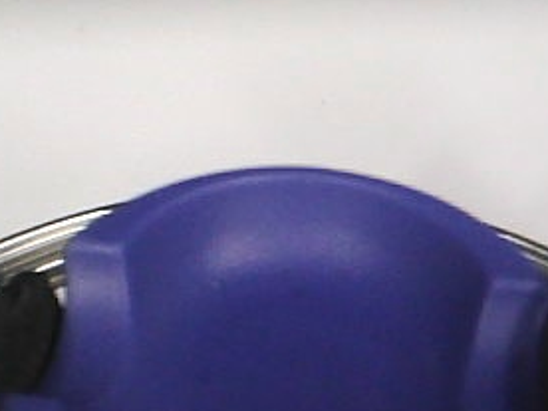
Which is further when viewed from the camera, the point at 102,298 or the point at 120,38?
the point at 120,38

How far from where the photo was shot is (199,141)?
0.43m

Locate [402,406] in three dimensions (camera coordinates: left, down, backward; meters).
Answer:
(-0.015, 0.023, -0.120)

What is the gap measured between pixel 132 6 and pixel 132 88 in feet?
0.12

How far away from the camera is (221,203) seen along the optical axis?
129 millimetres

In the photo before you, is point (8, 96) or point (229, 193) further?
point (8, 96)

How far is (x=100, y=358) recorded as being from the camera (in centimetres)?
11.5

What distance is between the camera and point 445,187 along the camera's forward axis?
45.8 centimetres

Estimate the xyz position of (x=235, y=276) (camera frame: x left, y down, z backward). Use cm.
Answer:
(0.5, 0.9, -12.8)

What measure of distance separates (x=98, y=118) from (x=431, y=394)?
312 mm

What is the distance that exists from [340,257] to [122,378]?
0.03 meters

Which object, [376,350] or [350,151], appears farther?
[350,151]

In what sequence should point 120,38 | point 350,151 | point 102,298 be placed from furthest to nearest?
point 350,151 > point 120,38 > point 102,298

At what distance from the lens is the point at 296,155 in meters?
0.44

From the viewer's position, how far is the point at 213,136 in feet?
1.40

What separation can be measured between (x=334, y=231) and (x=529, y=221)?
36.0 cm

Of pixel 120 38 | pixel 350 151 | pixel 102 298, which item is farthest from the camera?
pixel 350 151

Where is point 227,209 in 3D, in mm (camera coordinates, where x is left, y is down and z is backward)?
(6, 0, -130)

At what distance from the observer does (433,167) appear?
0.45 m

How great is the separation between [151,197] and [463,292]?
4.1 centimetres

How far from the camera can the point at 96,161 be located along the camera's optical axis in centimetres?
42.1

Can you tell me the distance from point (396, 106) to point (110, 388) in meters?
0.33

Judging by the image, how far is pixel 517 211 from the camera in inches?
18.51
